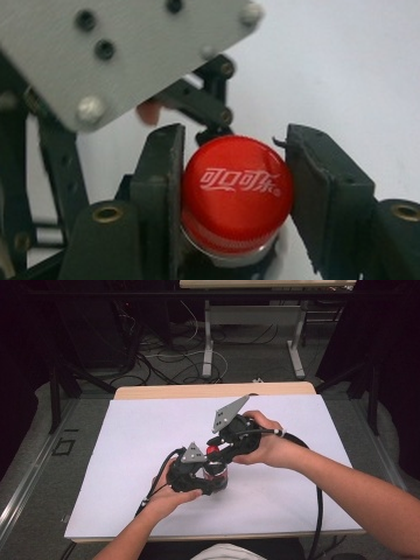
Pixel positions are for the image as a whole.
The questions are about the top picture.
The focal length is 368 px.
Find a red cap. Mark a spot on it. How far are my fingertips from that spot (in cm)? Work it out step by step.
Where the fingertips would meet: at (231, 154), depth ~ 11.2 cm
Red cap: at (235, 184), depth ~ 9.6 cm
Ahead = object depth - fingertip depth = 9.6 - 11.2 = -1.6 cm
Right of the fingertips ~ 0.0 cm
Down from the fingertips ~ 0.7 cm
Distance = sqrt(ahead**2 + right**2 + down**2) = sqrt((-1.6)**2 + 0.0**2 + 0.7**2) = 1.7 cm
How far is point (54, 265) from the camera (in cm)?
8.2
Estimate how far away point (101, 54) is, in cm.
6.8
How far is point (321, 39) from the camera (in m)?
0.37
